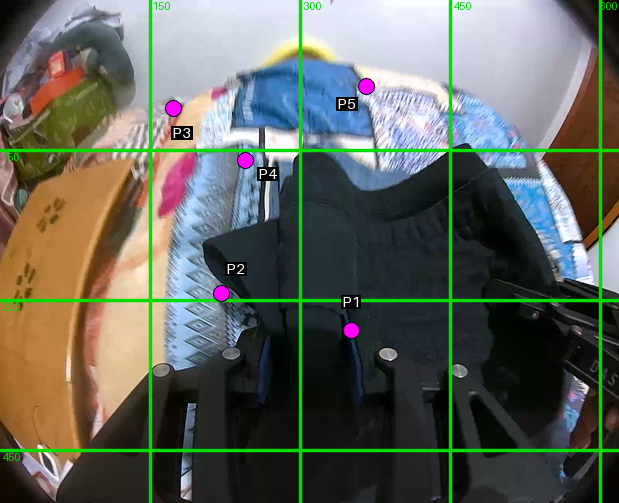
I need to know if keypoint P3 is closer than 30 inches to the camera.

Yep

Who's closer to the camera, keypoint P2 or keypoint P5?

Keypoint P2 is closer to the camera.

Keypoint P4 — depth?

9.2 inches.

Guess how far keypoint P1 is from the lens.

Estimated at 3.3 inches.

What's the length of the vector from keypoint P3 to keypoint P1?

It's about 24.1 inches.

